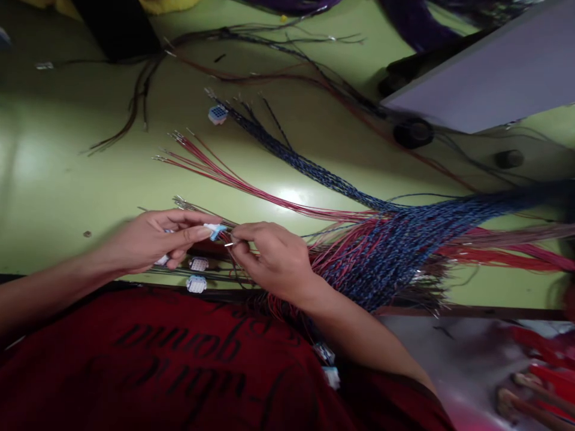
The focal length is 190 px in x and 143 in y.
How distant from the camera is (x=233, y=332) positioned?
0.185 metres

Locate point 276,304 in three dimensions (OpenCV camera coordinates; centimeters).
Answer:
(-1.6, 16.5, 27.5)

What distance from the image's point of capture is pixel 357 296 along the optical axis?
0.330m

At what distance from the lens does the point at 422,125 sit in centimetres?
44.1

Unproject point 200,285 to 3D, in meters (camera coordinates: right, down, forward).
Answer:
(-0.109, 0.120, 0.222)

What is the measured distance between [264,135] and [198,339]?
342 millimetres

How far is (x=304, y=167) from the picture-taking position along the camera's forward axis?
325 millimetres

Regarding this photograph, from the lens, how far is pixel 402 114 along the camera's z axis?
0.430 metres

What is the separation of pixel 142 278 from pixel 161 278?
0.024m

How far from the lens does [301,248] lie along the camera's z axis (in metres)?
0.193

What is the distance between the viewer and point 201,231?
0.181m

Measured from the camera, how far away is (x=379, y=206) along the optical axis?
39.7cm

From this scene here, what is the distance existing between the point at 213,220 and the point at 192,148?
15.1cm

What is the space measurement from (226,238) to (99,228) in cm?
16.9

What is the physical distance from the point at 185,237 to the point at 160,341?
0.116 metres

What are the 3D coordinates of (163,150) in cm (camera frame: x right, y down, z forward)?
(-16.6, -12.0, 22.3)

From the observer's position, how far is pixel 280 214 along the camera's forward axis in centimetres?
49.1
